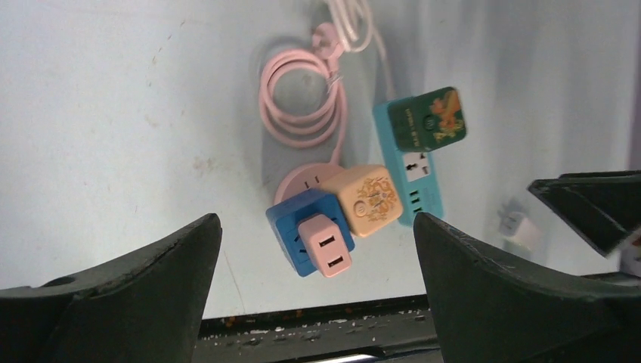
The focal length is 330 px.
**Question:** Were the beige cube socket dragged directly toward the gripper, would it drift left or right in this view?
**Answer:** Left

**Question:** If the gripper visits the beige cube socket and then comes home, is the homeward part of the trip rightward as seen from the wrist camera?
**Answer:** No

